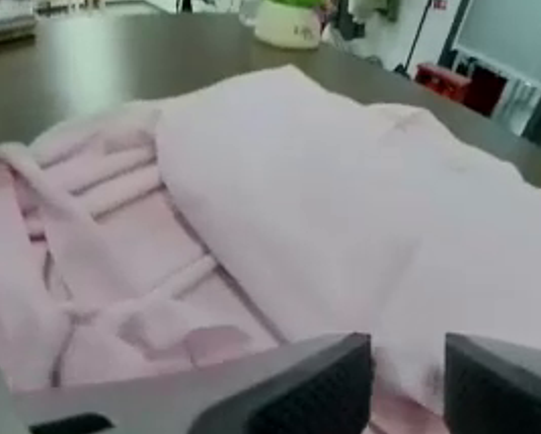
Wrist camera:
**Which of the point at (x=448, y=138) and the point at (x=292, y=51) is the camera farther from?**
point at (x=292, y=51)

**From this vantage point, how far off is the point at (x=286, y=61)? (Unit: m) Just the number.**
0.471

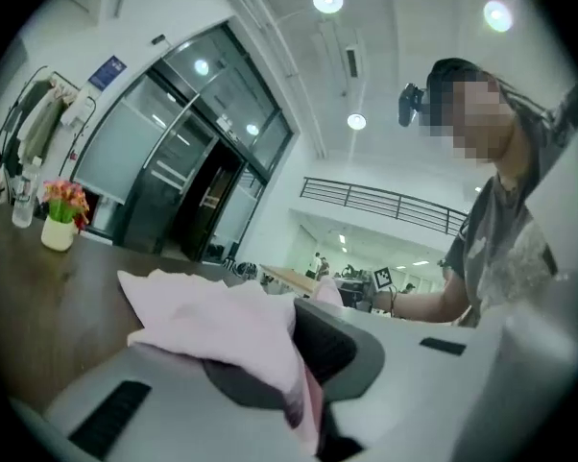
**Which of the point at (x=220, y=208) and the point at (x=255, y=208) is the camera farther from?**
point at (x=255, y=208)

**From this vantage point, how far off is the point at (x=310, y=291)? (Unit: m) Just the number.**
1.450

